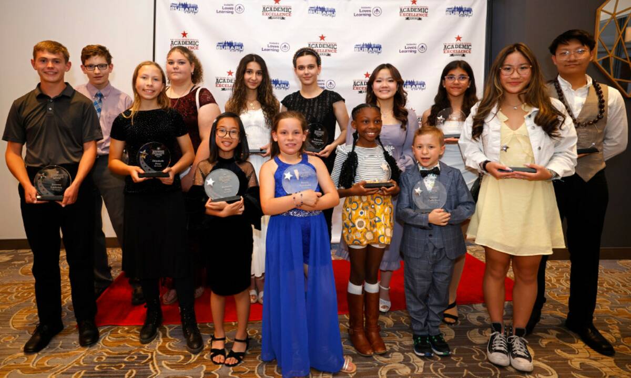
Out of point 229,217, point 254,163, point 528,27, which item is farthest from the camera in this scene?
point 528,27

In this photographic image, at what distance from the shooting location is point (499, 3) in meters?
4.93

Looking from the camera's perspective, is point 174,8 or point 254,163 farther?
point 174,8

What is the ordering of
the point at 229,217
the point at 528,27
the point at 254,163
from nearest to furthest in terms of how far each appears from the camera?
the point at 229,217 → the point at 254,163 → the point at 528,27

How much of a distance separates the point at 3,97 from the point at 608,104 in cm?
622

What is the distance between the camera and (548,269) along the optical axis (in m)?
4.45

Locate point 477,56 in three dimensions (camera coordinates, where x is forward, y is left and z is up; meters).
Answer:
(5.05, -2.07, 1.69)

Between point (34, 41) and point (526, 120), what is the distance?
17.8ft

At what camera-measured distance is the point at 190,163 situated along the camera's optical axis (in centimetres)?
276

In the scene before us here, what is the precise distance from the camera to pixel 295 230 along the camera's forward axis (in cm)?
233

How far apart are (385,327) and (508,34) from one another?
3.86 meters

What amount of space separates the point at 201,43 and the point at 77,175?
2.73 meters

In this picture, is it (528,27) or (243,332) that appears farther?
(528,27)

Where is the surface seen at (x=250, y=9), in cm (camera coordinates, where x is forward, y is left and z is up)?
(485, 80, 221)

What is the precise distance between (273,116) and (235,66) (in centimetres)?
206

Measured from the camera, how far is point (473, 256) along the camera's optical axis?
484cm

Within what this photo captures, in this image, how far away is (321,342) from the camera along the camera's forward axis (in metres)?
2.37

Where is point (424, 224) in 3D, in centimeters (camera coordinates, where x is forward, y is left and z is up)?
(252, -70, -23)

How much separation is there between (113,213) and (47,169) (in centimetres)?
97

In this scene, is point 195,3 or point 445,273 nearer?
point 445,273

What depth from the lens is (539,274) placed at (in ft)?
9.77

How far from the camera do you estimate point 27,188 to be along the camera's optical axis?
258 centimetres

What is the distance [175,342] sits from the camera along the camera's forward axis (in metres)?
2.83
